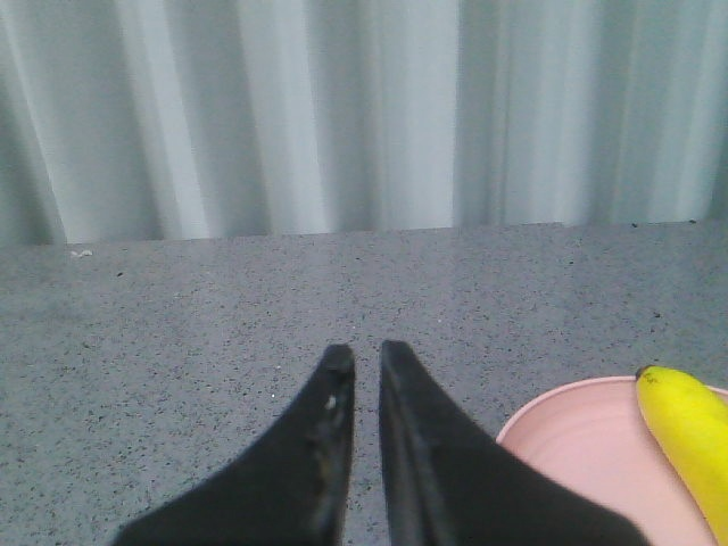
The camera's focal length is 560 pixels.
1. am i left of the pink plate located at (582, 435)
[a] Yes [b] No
[a]
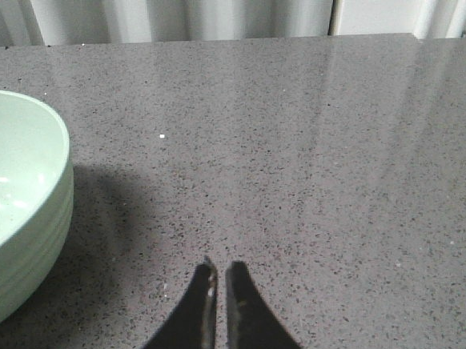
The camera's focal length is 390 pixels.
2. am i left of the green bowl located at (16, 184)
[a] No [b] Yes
[a]
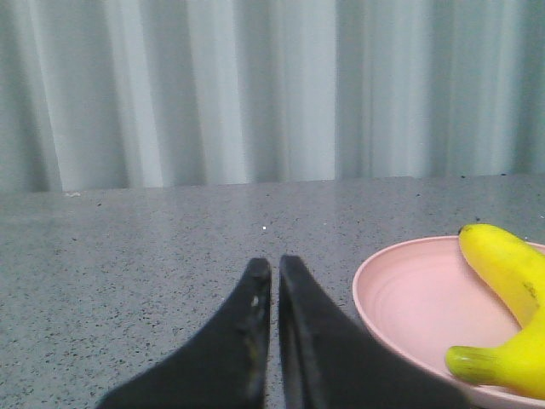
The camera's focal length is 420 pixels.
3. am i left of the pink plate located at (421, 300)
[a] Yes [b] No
[a]
